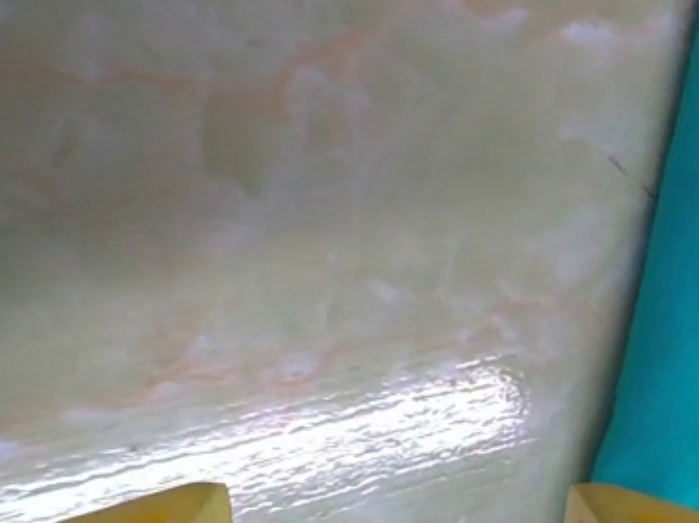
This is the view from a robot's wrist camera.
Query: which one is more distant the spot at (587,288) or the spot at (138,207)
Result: That would be the spot at (587,288).
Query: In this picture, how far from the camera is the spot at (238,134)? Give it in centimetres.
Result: The depth is 14.4 cm.
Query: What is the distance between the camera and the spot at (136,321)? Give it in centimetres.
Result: That's 14.4 cm.
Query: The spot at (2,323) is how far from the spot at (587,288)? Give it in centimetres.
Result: It comes to 12.6 cm.
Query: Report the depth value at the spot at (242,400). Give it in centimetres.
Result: The depth is 15.4 cm.
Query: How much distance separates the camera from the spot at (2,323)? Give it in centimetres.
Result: Its depth is about 13.6 cm.
